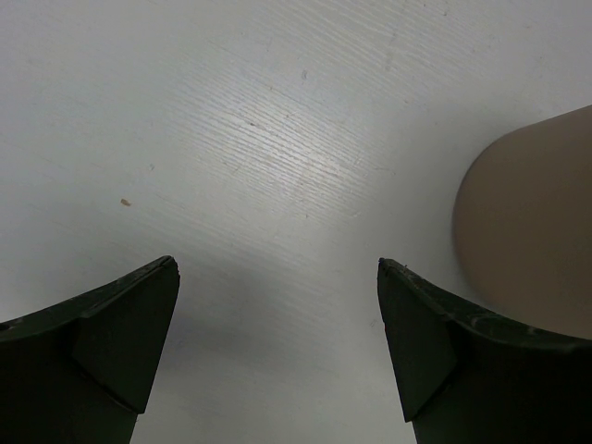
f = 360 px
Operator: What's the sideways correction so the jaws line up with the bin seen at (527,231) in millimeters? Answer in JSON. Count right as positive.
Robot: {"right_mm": 140}
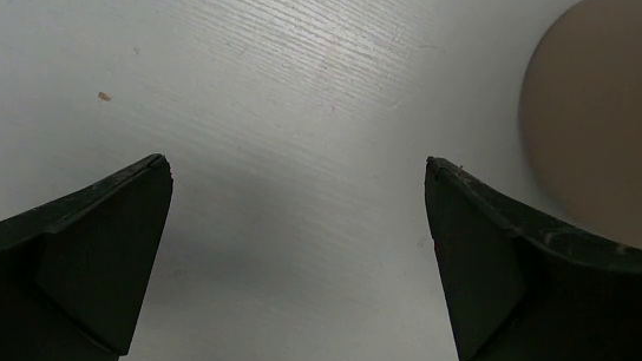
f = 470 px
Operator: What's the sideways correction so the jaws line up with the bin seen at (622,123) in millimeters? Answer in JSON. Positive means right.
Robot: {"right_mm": 140}
